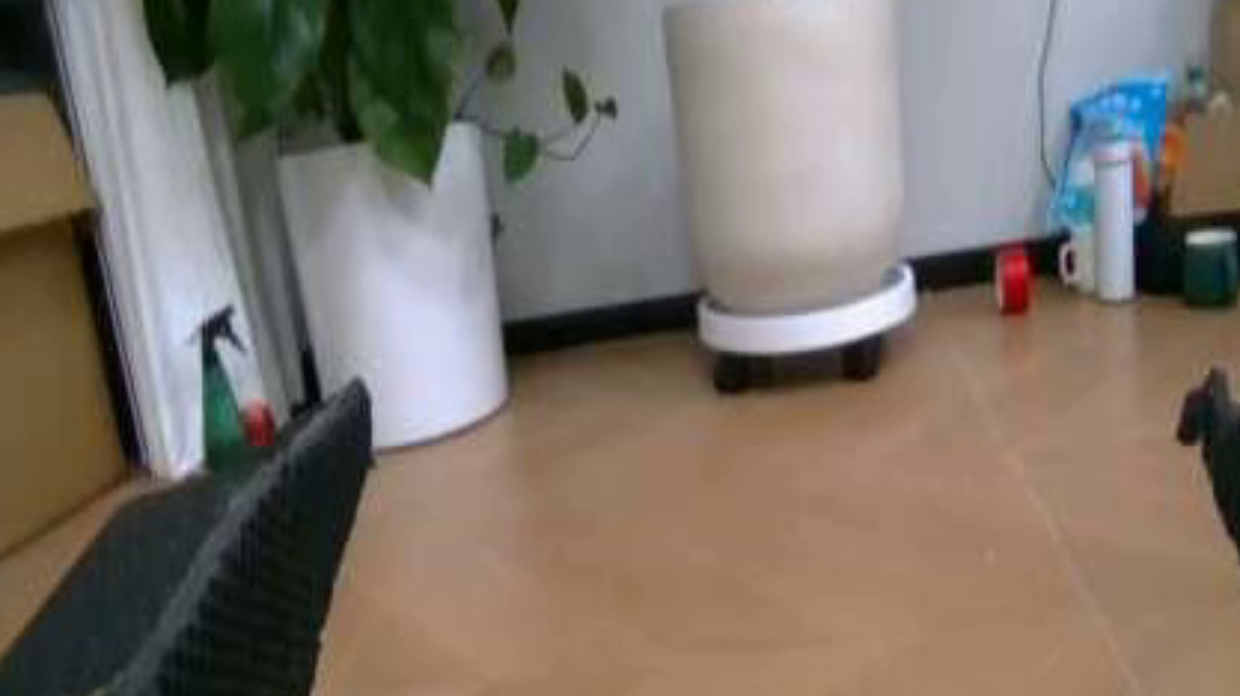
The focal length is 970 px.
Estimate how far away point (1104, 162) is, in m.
1.770
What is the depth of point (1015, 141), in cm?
202.7
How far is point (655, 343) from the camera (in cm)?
213.5
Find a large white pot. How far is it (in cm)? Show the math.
Pixel: (388, 248)
Edge pixels: (304, 306), (491, 273)
Size in pixels = √((491 − 304)² + (306 − 273)²) = 190 px
Real size ≈ 34.1 cm
Distance = focal length × real size / size in pixels = 970 × 34.1 / 190 = 174.1 cm
